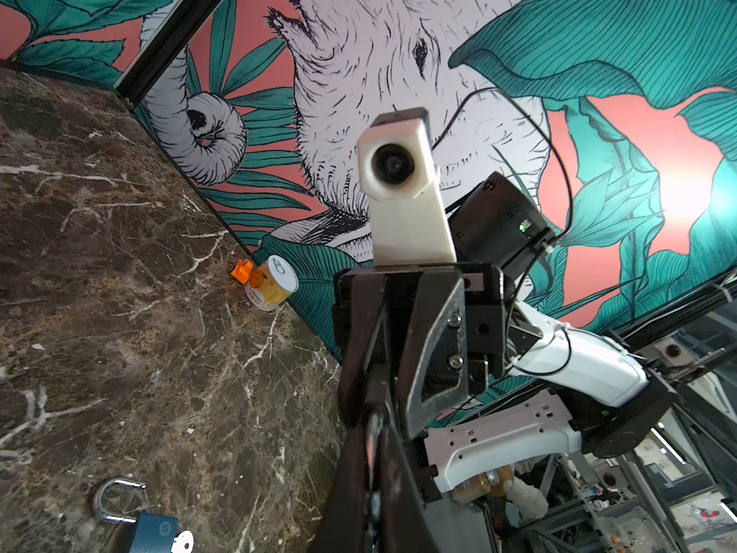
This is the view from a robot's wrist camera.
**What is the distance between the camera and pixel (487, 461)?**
41.1 cm

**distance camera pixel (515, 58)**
53.6 cm

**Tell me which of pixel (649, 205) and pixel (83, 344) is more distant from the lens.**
pixel (649, 205)

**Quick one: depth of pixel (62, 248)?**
34.2 cm

